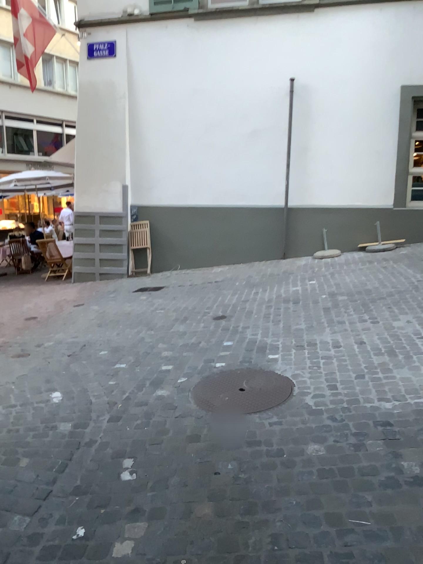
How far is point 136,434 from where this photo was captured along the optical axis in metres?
2.72

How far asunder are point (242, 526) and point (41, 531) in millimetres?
856

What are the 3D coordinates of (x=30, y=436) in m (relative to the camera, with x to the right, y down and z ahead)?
(-1.03, 0.92, 2.70)

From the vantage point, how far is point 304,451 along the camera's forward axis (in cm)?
239

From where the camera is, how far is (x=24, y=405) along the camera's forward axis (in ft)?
10.2

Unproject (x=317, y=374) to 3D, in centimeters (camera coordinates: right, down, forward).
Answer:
(75, 69, 329)

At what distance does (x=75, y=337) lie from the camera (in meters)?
4.81

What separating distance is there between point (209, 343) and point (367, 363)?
1.43 m

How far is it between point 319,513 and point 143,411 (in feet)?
4.52

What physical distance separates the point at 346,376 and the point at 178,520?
1641 millimetres

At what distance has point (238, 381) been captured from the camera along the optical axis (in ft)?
11.0

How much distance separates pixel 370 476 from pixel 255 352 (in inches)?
70.0

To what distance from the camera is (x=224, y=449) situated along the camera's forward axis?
247cm

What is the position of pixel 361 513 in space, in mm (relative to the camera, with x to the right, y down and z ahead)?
(617, 972, 1921)

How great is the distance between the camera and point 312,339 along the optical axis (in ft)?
13.1

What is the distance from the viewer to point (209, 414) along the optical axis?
9.49 feet

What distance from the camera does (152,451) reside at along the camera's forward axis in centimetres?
252

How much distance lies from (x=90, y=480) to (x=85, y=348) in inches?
86.3
